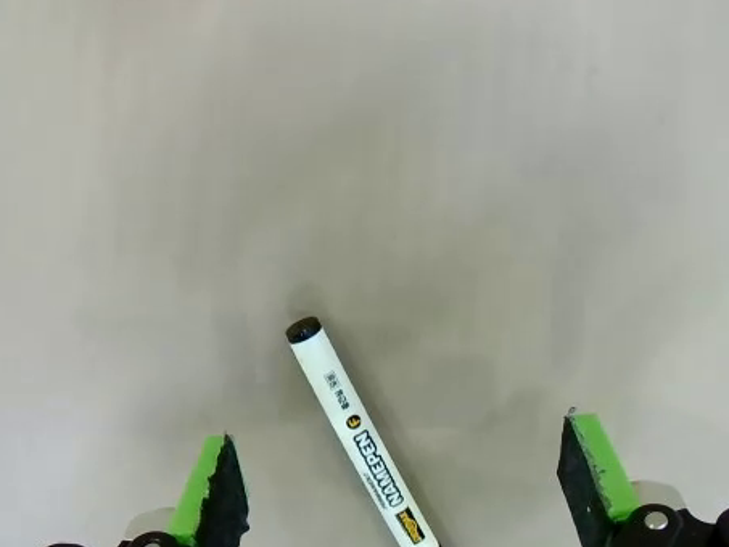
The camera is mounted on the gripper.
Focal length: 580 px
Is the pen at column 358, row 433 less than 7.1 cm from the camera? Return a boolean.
false
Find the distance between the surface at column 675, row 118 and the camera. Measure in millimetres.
Roughly 137 mm from the viewpoint.
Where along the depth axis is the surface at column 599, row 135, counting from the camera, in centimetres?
It's about 13.9 cm away.
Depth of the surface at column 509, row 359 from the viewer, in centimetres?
15.8 cm or so.
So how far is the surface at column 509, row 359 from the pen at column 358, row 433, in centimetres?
That's roughly 4.7 cm.
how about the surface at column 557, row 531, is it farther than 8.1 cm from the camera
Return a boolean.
true
